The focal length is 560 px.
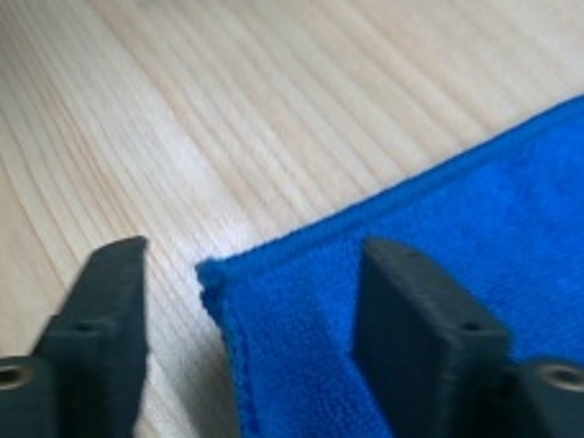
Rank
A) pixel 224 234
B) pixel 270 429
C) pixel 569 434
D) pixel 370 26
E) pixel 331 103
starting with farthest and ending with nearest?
pixel 370 26, pixel 331 103, pixel 224 234, pixel 270 429, pixel 569 434

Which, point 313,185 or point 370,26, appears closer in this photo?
point 313,185

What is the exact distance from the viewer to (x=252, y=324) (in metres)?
0.13

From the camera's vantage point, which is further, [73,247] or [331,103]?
[331,103]

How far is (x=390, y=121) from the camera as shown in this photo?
6.57 inches

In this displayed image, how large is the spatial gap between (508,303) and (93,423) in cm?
10.4

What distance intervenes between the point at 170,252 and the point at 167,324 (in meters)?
0.02

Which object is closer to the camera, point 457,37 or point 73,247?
point 73,247

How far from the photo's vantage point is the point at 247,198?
0.478ft

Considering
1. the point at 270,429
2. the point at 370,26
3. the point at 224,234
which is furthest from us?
the point at 370,26

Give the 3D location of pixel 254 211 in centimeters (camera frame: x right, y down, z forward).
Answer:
(-1.0, -0.2, 14.4)

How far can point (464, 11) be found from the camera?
19.7 cm

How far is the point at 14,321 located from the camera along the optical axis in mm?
119

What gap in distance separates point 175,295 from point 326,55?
0.303 ft

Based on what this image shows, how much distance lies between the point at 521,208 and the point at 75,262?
11.4cm

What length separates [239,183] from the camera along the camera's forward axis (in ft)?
0.48

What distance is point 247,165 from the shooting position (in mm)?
152

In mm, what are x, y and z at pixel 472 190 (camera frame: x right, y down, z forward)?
(46, -7, 155)

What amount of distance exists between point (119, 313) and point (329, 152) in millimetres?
97

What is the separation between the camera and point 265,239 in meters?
0.14

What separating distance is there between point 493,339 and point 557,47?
0.497 feet

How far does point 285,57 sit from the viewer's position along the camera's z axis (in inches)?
6.90

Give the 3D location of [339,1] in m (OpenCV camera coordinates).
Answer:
(0.015, -0.072, 0.192)
